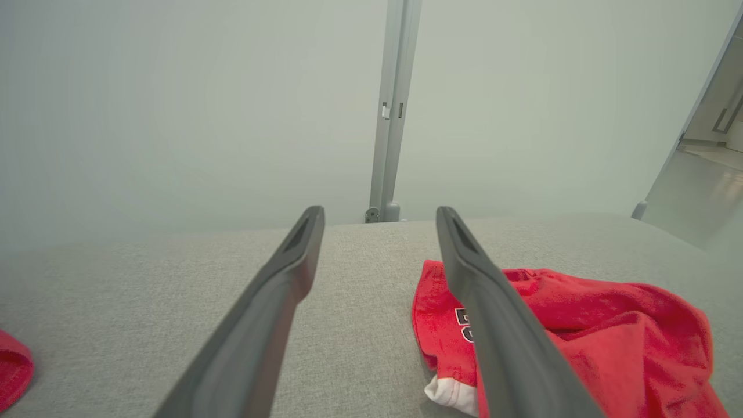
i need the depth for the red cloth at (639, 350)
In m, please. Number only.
0.145
